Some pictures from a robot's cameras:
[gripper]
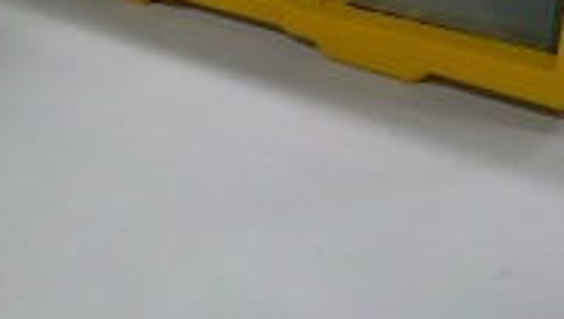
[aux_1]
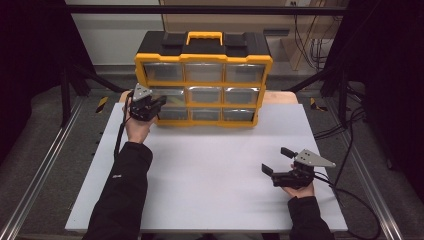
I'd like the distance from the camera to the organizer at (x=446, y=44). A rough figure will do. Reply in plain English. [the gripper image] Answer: Its depth is about 29 cm.
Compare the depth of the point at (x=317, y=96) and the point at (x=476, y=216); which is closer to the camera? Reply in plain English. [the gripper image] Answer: The nearer one is the point at (x=476, y=216).
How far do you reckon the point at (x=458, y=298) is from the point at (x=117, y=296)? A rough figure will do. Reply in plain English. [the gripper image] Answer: The distance is about 11 cm.
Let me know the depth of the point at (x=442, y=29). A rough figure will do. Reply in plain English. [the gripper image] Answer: 30 cm.
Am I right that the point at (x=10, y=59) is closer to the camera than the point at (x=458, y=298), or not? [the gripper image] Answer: No.
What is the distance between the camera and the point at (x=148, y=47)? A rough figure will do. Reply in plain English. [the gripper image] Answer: It's 37 cm away.
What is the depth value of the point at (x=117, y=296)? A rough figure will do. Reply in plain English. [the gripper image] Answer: 22 cm from the camera.
